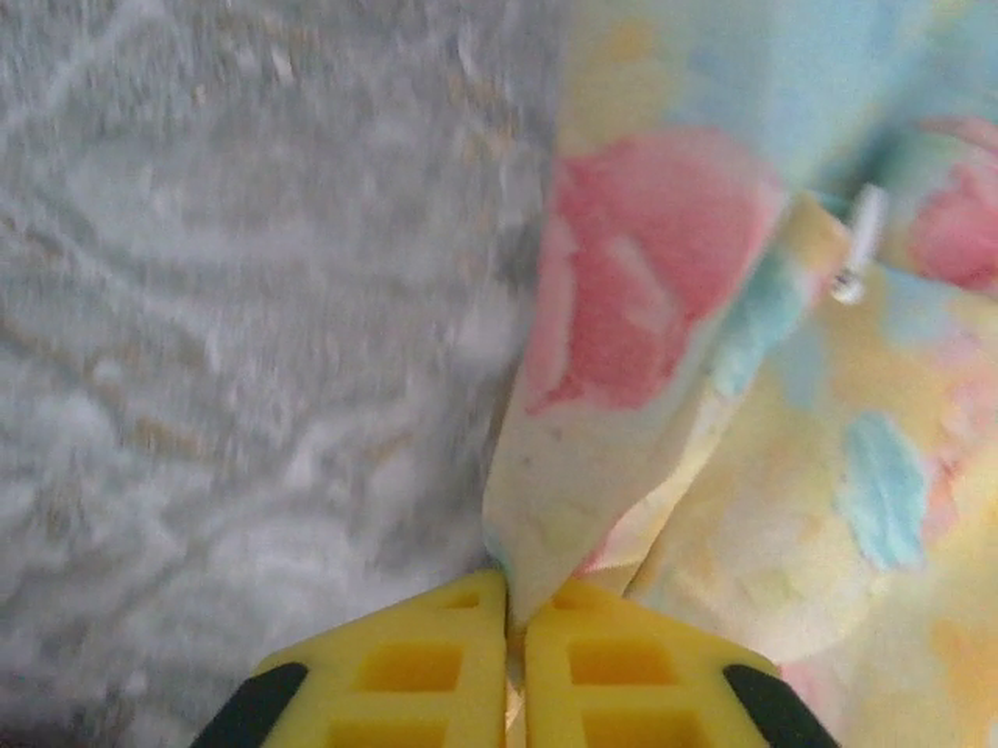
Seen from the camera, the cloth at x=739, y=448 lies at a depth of 12 centimetres.
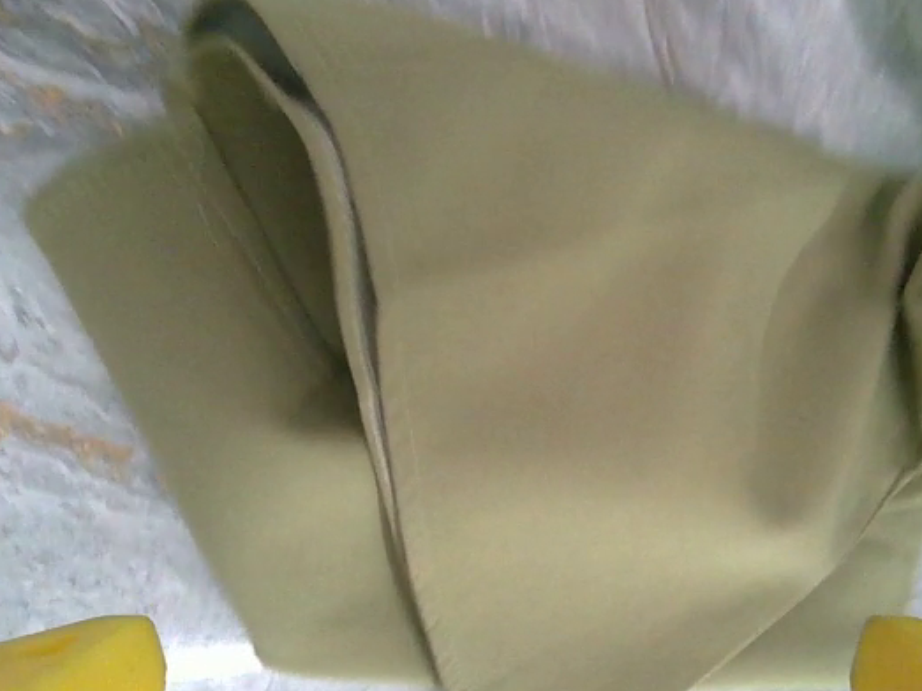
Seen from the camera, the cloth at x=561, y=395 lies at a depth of 22 centimetres.
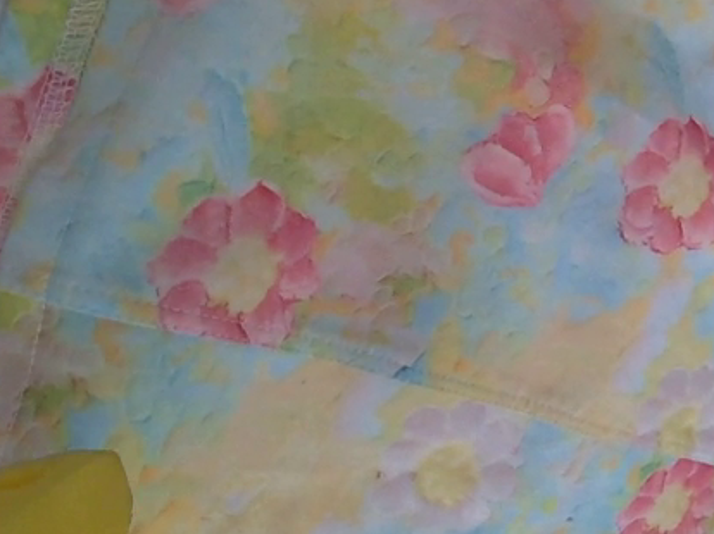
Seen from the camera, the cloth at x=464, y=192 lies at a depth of 21 centimetres.
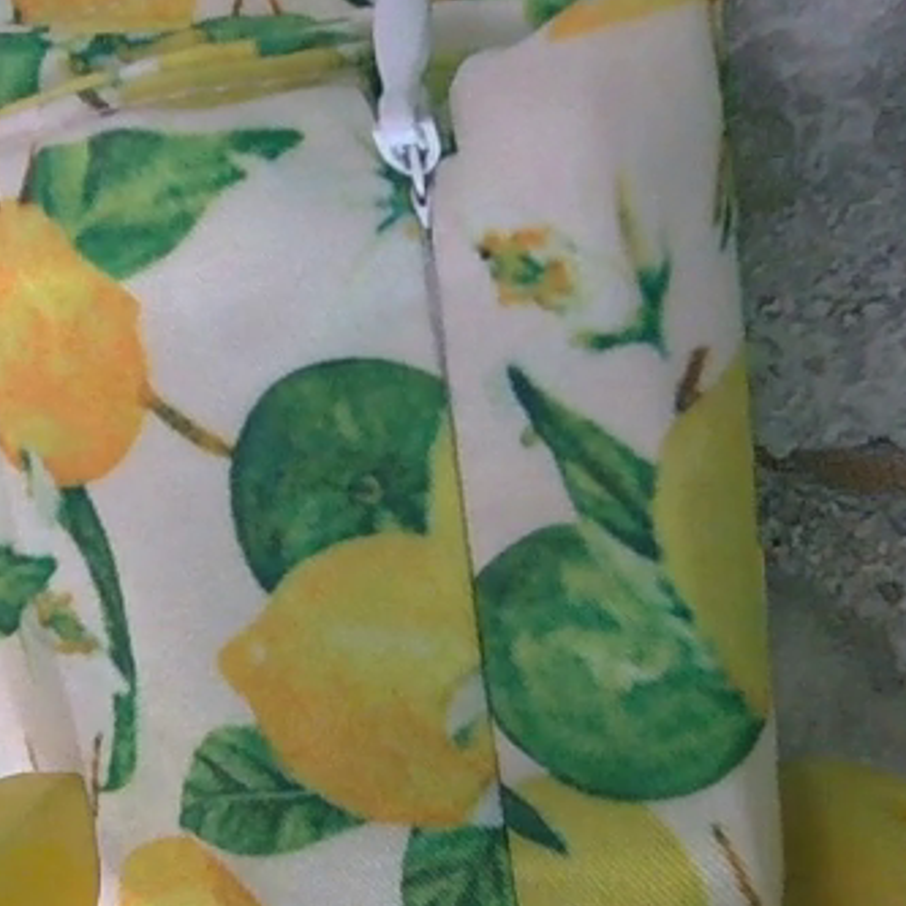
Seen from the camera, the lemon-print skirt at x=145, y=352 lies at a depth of 9 centimetres.
